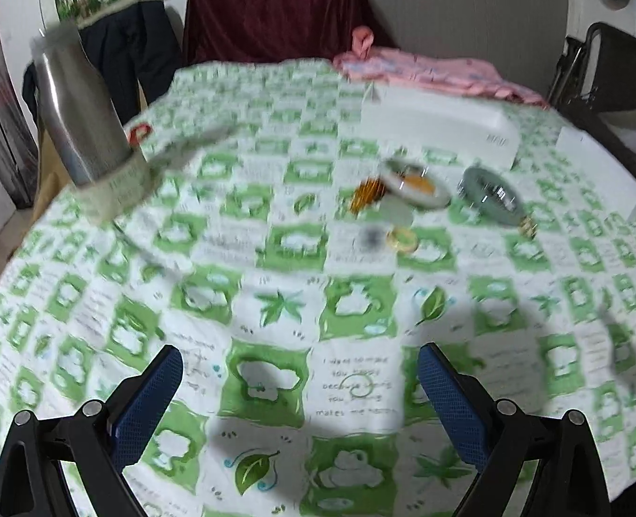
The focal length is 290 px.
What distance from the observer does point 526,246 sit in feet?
0.65

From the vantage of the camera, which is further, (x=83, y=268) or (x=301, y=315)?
(x=83, y=268)

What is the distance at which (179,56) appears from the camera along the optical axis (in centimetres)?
59.4

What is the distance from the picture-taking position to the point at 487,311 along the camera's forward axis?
160 mm

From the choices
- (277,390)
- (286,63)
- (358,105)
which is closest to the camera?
(277,390)

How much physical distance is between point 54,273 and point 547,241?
45.6 centimetres

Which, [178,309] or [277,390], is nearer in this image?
[277,390]

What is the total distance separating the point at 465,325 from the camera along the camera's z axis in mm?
155

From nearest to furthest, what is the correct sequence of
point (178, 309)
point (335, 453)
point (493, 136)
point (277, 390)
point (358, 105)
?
point (335, 453) → point (277, 390) → point (178, 309) → point (493, 136) → point (358, 105)

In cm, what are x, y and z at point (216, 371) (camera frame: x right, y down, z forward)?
(-5.4, 6.1, 14.1)

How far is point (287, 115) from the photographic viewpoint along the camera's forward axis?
35.8cm

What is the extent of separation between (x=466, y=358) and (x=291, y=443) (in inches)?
4.10

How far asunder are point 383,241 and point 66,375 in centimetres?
24.5

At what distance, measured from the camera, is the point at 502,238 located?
0.668 ft

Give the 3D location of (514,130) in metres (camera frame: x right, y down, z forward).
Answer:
(0.229, -0.149, 0.255)

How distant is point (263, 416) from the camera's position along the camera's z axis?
12.7cm

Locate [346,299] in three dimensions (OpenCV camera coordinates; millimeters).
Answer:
(17, 24, 170)

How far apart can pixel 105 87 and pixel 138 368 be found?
25.4cm

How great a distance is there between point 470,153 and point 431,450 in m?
0.29

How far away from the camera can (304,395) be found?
134mm

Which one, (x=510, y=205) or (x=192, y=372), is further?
(x=510, y=205)

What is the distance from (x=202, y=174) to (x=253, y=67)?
1.544ft

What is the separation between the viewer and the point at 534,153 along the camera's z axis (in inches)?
12.26
